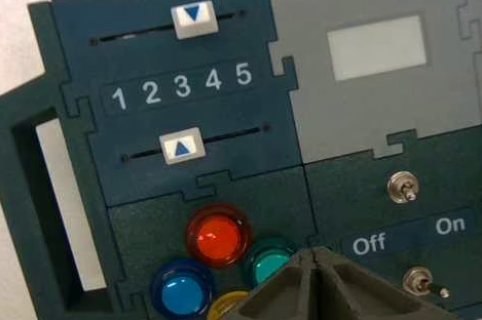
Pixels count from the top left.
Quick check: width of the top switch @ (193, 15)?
~1.9 cm

